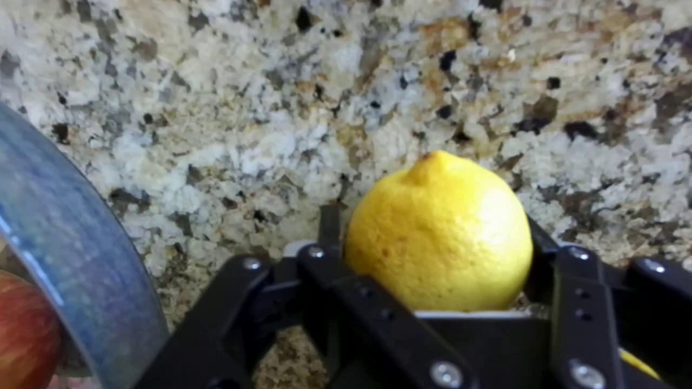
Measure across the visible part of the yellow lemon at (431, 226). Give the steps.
Physical size ~ 5.8 cm
Opposite edges: (373, 186), (522, 289)
Apparent size = sqrt((522 - 373)**2 + (289 - 186)**2) = 181 px
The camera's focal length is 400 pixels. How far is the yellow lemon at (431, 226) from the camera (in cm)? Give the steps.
Depth = focal length * physical size / apparent size = 400 * 5.8 / 181 = 12.8 cm
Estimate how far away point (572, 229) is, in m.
0.16
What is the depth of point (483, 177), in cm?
12.8
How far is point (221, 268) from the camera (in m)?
0.11
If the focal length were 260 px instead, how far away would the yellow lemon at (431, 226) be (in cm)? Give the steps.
Depth = focal length * physical size / apparent size = 260 * 5.8 / 181 = 8.3 cm
